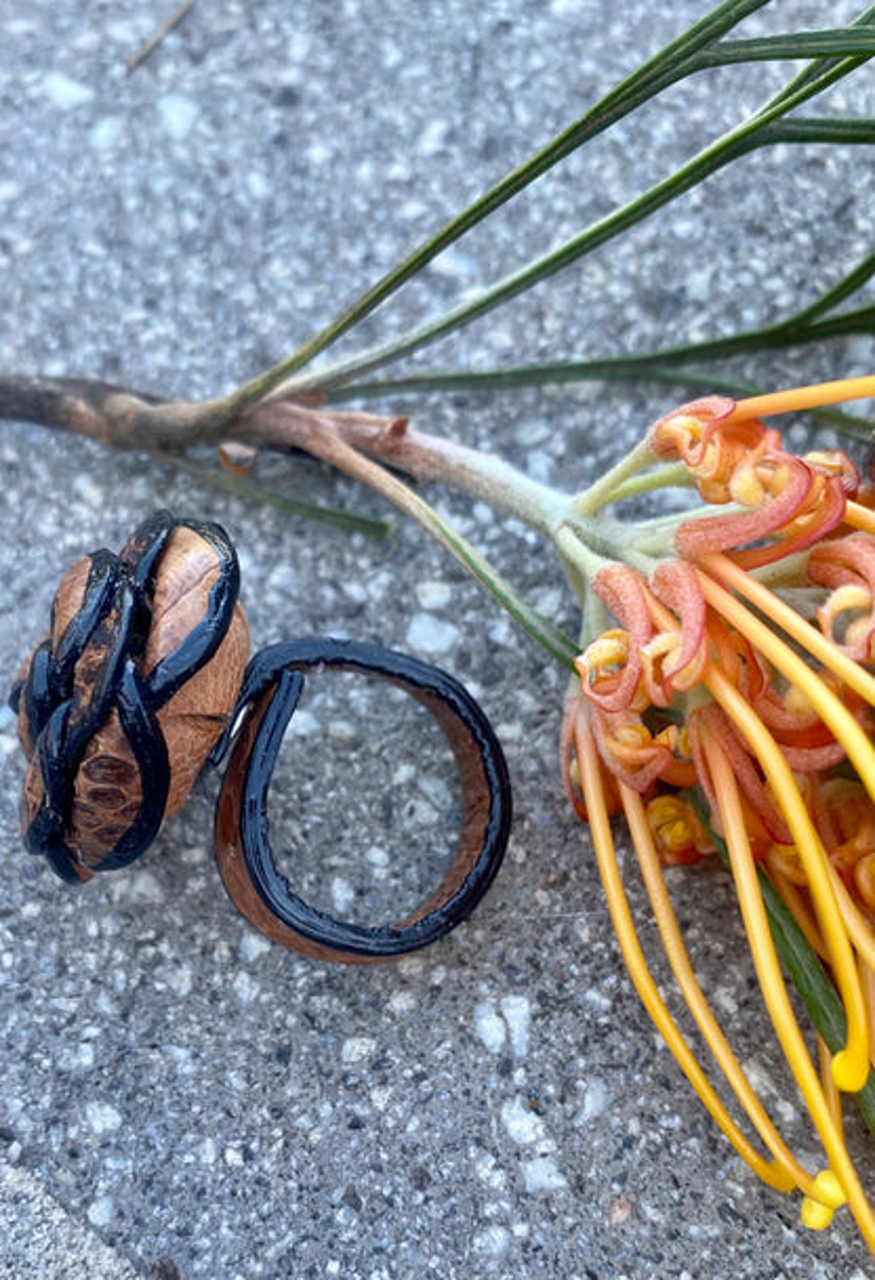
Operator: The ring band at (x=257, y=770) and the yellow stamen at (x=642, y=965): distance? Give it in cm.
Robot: 3.1 cm.
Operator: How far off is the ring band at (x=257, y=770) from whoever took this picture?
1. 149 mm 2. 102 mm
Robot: 1
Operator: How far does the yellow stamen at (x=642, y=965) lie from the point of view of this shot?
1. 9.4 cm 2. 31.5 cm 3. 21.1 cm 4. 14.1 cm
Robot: 4
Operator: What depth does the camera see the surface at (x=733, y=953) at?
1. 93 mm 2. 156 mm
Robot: 2
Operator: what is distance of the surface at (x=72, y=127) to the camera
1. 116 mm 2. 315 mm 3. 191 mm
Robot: 3
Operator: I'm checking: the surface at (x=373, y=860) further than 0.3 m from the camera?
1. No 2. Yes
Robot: 1
